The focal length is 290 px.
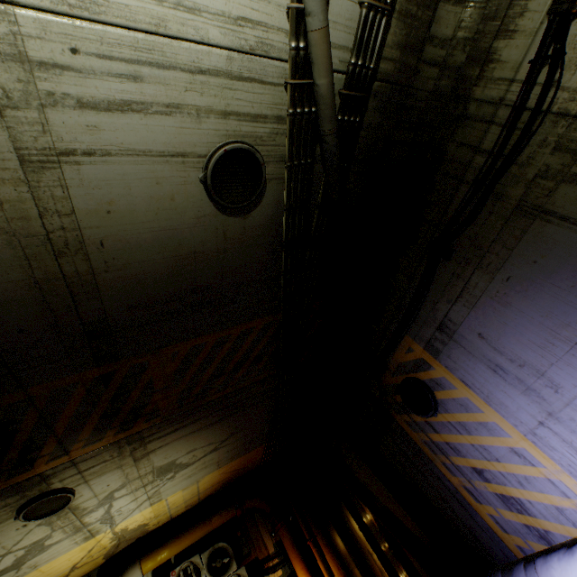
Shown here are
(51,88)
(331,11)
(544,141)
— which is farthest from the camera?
(544,141)

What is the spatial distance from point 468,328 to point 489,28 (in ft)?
13.6

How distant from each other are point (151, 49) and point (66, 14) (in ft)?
1.97

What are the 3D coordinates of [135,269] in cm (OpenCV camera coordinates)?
(-193, -25, 365)

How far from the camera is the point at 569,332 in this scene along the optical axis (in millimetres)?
3672

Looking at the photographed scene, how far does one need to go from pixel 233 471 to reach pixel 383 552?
4844 millimetres

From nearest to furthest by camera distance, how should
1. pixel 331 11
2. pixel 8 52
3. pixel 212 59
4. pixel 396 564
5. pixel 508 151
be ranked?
1. pixel 8 52
2. pixel 212 59
3. pixel 331 11
4. pixel 508 151
5. pixel 396 564

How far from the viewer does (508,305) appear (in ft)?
13.7

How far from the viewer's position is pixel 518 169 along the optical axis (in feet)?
12.3

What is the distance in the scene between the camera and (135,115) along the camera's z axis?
2.76 m

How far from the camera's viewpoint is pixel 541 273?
149 inches

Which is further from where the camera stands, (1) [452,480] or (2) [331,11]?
(1) [452,480]

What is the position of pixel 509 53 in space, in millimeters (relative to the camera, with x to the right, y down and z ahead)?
(2741, -2908, 3572)

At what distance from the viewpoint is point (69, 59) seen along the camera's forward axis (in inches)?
91.7

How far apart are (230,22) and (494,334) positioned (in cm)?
520

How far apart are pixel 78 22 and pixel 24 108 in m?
0.81

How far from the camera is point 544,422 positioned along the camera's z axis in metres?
4.11

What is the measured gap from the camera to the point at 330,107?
3475 millimetres

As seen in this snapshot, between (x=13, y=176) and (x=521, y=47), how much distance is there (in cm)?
565

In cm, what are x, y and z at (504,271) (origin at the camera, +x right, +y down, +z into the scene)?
(309, -24, 413)

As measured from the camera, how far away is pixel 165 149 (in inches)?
120

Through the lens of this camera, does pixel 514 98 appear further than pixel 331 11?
Yes

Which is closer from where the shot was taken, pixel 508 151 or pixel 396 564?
pixel 508 151
